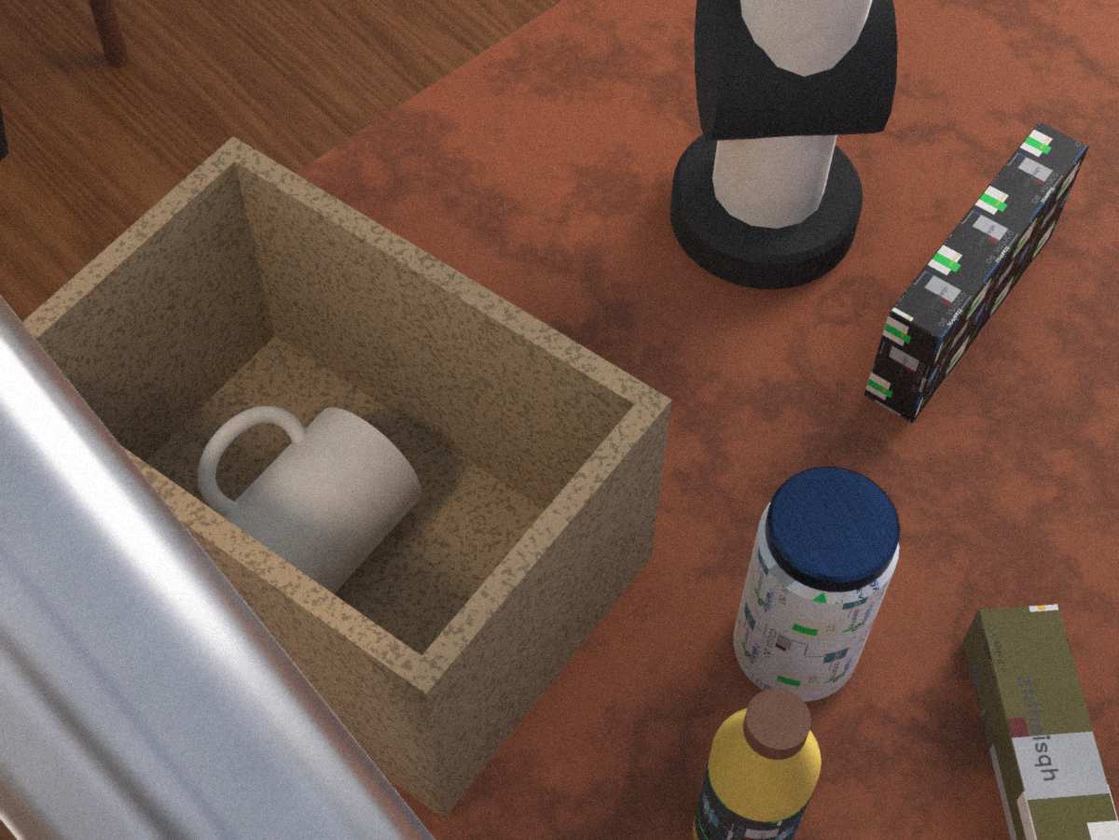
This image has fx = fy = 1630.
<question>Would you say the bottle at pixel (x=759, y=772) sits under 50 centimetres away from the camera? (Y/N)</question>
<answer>N</answer>
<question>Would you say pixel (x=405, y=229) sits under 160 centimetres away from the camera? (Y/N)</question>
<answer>Y</answer>
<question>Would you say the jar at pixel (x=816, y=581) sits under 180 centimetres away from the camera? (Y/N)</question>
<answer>Y</answer>
